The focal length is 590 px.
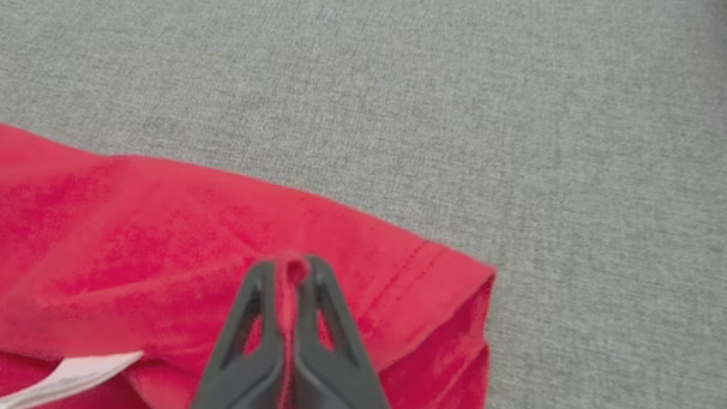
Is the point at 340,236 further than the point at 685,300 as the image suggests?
No

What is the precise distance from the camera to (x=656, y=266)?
17.8 centimetres

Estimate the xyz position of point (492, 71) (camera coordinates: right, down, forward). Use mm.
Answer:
(46, -48, 220)

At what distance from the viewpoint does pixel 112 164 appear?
155 mm

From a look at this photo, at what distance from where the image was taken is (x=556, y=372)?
16.0 cm

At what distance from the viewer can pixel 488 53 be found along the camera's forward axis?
0.742 feet

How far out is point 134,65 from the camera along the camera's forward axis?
218 mm

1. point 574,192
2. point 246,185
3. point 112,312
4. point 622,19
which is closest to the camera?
point 112,312

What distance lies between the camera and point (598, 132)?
20.5 cm

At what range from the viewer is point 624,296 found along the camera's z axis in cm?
17.2

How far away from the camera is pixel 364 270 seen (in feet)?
0.47

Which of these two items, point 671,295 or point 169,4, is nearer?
point 671,295

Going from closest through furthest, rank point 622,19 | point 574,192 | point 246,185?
point 246,185 → point 574,192 → point 622,19

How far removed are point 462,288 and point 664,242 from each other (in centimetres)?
7.6

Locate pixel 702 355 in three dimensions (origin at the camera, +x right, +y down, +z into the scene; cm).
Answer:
(8.6, 3.8, 16.5)

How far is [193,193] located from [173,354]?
0.135 ft

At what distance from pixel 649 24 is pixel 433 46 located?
84mm

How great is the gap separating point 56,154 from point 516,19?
0.18 meters

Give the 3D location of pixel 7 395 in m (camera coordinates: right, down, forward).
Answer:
(-0.089, 0.048, 0.140)

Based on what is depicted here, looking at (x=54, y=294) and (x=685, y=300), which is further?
(x=685, y=300)

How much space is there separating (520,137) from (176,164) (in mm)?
111

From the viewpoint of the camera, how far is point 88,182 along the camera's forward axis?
5.98 inches

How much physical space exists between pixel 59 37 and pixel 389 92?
0.14m
